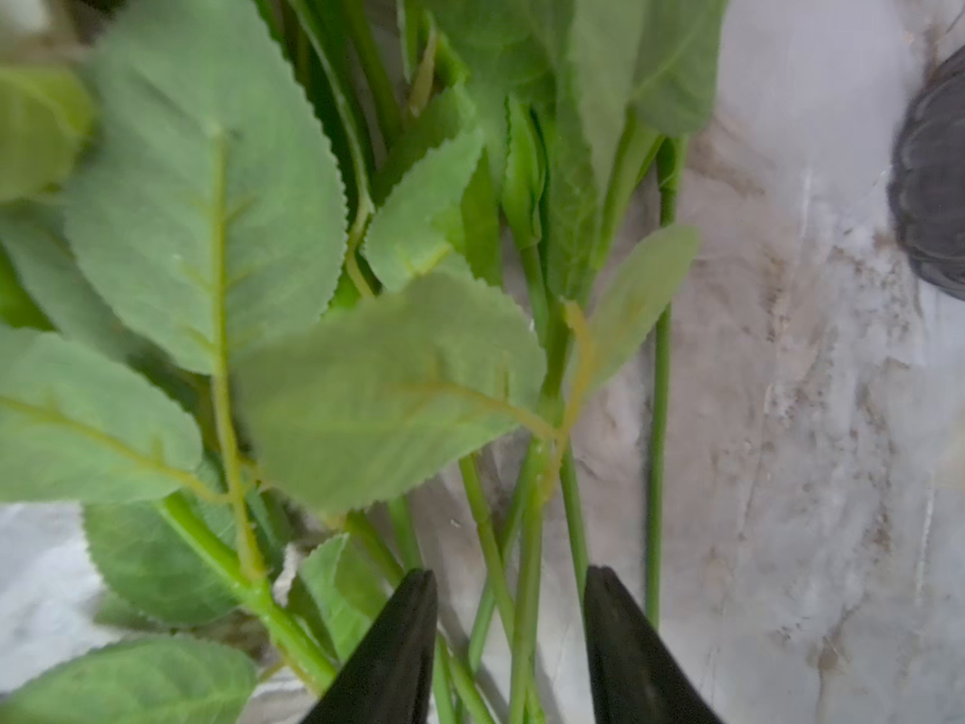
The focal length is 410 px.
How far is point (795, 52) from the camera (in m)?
0.14
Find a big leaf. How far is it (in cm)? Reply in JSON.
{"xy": [206, 209], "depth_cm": 6.9}
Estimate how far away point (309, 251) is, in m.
0.08
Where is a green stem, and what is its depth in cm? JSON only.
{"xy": [254, 593], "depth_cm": 9.5}
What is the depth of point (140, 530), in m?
0.09
